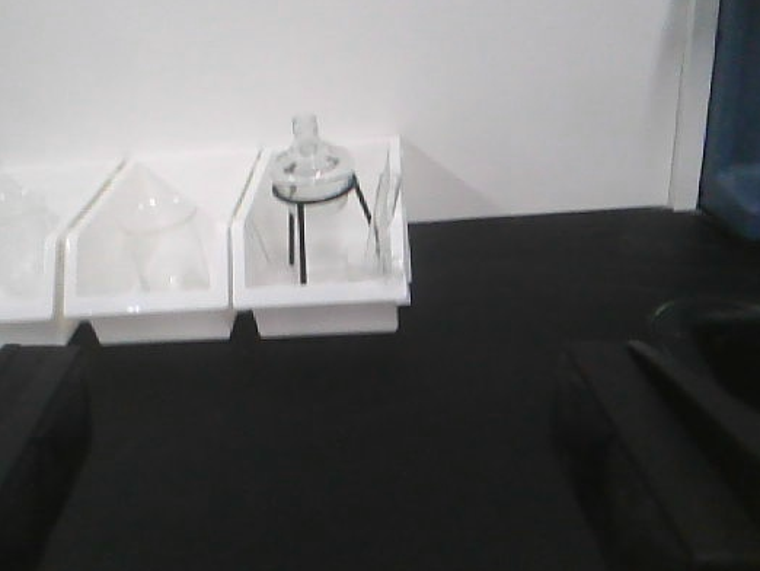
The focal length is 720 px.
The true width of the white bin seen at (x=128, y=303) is six inches.
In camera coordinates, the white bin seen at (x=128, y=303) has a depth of twenty-five inches.
